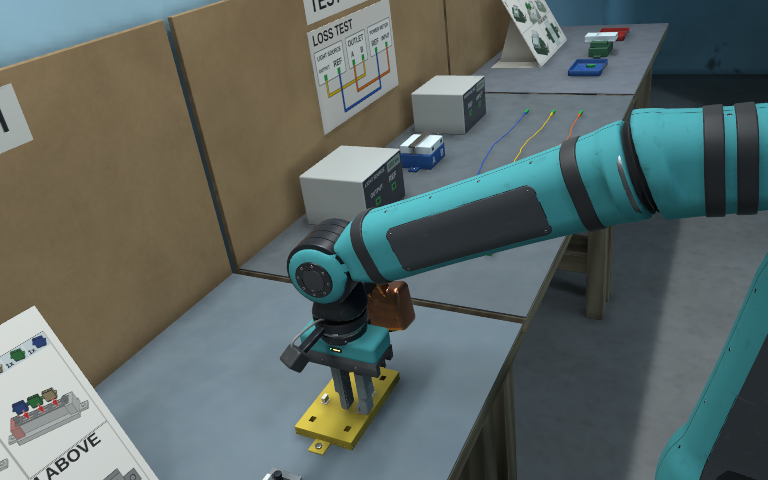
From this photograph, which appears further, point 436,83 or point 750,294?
point 436,83

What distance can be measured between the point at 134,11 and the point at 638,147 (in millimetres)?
856

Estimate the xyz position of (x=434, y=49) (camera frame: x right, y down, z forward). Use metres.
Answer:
(0.163, -0.613, 2.093)

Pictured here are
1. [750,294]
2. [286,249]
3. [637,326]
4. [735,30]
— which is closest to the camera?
[750,294]

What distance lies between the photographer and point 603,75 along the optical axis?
7.263ft

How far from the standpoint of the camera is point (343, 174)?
1.398 m

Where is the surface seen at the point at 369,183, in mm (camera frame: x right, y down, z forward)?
(-31, -120, 1380)

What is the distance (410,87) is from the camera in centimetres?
196.7

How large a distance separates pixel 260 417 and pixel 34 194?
450 mm

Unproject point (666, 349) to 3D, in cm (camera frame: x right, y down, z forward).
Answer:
(93.5, 36.3, 215.3)

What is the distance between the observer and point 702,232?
2.774m

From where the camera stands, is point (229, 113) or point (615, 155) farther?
point (229, 113)

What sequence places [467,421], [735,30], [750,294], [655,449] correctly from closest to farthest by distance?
[750,294], [467,421], [655,449], [735,30]

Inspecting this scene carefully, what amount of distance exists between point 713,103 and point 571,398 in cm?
294.0

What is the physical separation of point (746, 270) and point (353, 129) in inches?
67.70

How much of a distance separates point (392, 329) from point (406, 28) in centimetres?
123.8

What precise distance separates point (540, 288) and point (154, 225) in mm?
681

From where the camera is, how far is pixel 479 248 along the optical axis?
2.164 feet

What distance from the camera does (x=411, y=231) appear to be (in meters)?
0.680

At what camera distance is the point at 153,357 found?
1101mm

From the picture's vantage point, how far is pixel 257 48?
1312 mm

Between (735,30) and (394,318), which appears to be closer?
(394,318)

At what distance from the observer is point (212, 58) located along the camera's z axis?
1201 mm
